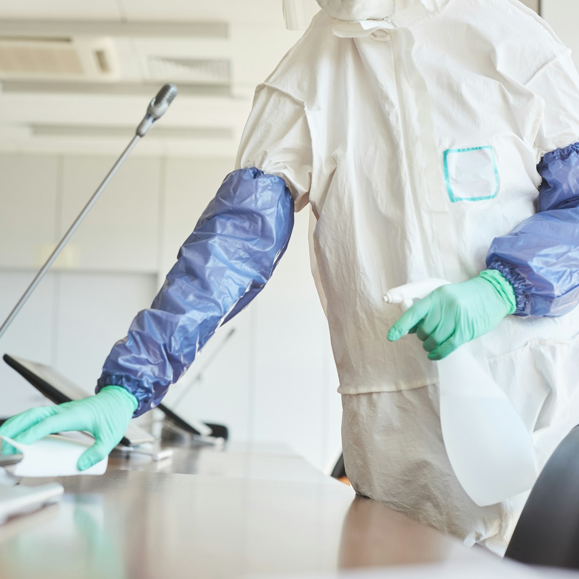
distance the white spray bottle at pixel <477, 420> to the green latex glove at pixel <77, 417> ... 44.5 cm
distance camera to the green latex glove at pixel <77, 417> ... 103.1 cm
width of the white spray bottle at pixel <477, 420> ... 8.5 cm
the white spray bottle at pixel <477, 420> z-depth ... 102.8 cm
